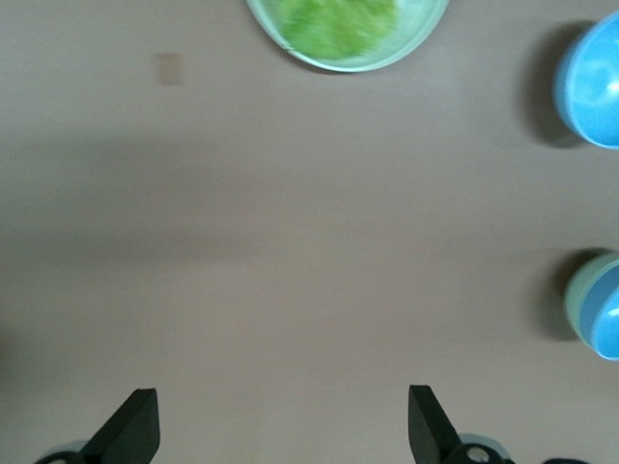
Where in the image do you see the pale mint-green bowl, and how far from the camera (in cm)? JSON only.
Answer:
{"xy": [573, 300], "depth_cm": 50.8}

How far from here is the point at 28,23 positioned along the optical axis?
39.3 cm

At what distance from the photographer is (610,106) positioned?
45.6cm

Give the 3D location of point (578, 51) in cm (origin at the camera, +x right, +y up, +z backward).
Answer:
(26.2, 17.6, -40.8)

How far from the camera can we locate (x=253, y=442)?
565 millimetres

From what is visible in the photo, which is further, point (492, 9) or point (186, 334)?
point (186, 334)

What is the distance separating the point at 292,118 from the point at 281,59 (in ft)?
0.193

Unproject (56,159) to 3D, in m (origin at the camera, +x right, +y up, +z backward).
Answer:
(-0.258, 0.074, -0.431)

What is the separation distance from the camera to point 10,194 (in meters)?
0.436

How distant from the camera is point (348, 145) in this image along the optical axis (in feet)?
1.511

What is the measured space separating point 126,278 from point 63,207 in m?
0.099

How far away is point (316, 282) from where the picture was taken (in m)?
0.505

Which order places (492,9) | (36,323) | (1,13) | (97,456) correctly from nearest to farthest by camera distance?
1. (97,456)
2. (1,13)
3. (492,9)
4. (36,323)

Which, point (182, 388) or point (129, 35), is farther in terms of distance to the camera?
point (182, 388)

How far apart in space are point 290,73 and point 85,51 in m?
0.198

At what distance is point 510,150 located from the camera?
0.482 metres

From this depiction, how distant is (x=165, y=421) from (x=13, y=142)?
1.218 feet

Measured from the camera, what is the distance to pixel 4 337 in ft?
1.584
